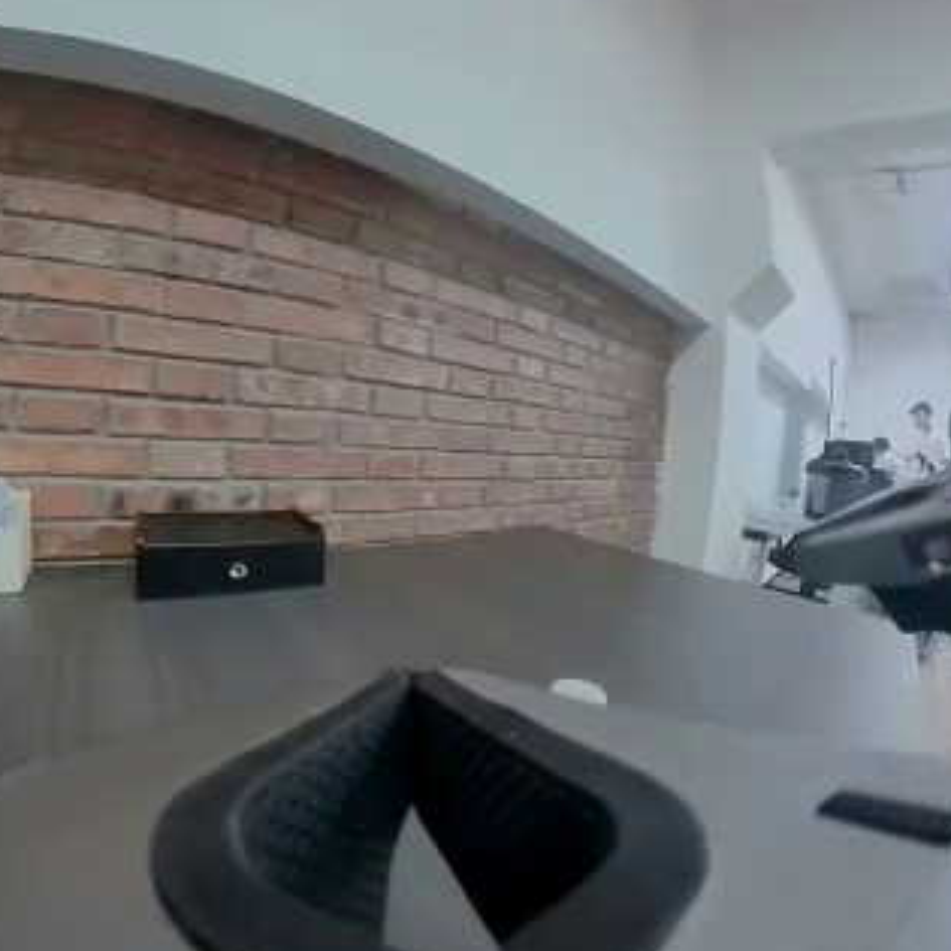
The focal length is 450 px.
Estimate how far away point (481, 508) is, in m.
1.008
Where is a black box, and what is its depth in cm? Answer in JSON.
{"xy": [227, 557], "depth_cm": 54.5}
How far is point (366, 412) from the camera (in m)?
0.814
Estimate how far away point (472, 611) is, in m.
0.585
